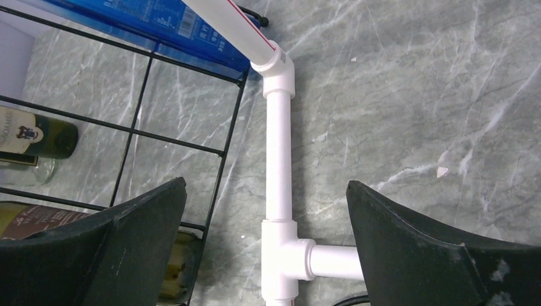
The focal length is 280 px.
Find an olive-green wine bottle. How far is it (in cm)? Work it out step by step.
Pixel: (36, 135)
Endpoints: (34, 156), (40, 115)
Apparent span = sqrt((40 - 34)^2 + (156 - 115)^2) = 41 px
Physical span ≈ 7.1 cm
Distance from the camera = focal length * physical span / apparent span = 280 * 7.1 / 41 = 48.5 cm
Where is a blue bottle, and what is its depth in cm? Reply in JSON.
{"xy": [156, 23], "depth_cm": 26.5}
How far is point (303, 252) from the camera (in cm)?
23.1
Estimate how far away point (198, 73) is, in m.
0.386
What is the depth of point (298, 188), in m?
0.281
